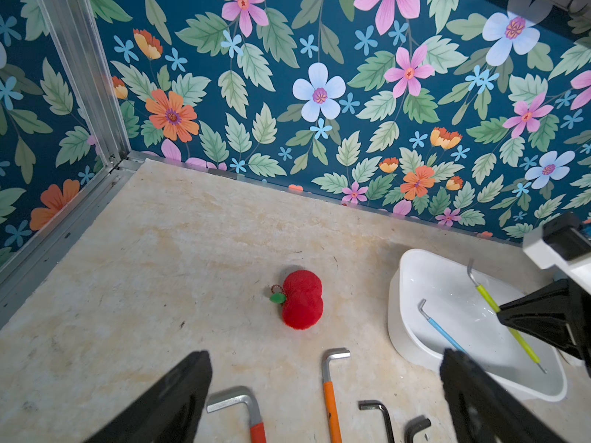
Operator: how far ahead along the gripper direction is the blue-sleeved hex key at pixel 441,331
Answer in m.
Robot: ~0.207 metres.
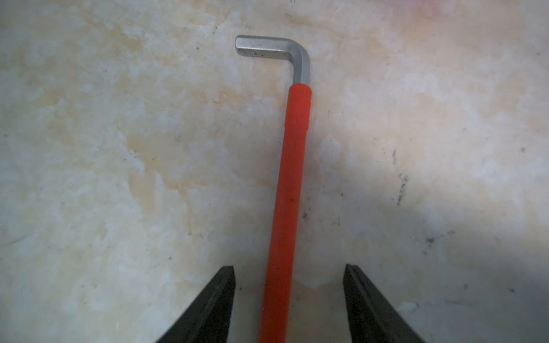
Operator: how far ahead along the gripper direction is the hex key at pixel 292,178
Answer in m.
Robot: ~0.022 metres.
